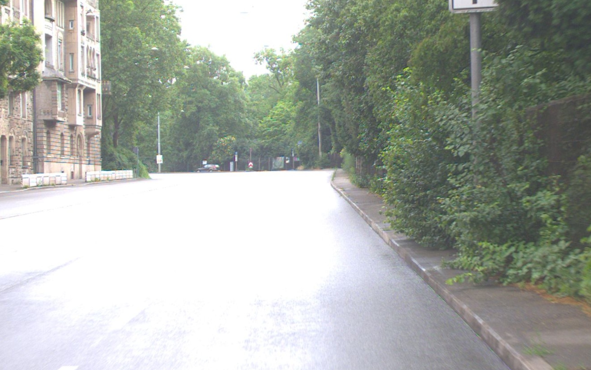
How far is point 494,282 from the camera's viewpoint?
16363 mm

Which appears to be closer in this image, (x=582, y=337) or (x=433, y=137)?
(x=582, y=337)

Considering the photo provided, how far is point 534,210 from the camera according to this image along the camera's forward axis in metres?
16.3

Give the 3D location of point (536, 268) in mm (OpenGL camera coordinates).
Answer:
(2519, -866, -16038)

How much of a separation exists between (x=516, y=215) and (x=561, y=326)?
4300mm

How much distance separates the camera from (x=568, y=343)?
11931mm

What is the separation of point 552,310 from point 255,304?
3550mm

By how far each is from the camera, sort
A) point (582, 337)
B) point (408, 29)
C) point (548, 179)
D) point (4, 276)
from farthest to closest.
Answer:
1. point (408, 29)
2. point (4, 276)
3. point (548, 179)
4. point (582, 337)

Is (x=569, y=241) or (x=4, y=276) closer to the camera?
(x=569, y=241)

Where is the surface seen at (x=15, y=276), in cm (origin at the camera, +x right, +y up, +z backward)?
(-376, -122, -2070)

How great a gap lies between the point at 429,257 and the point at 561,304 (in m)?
7.59

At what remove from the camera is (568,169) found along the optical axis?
1633 cm

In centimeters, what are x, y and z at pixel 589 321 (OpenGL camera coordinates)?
(252, -116, -1317)

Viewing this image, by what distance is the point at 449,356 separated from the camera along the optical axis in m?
12.4

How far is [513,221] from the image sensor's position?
17.1 metres

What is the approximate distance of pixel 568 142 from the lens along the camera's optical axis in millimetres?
16250

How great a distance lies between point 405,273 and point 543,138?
4.07m

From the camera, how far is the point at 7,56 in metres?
78.2

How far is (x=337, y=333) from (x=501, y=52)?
7973mm

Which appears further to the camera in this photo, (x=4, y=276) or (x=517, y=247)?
(x=4, y=276)

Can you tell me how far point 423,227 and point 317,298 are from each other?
7.00m

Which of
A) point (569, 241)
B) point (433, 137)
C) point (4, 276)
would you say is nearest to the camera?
point (569, 241)

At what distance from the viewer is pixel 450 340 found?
1332 centimetres
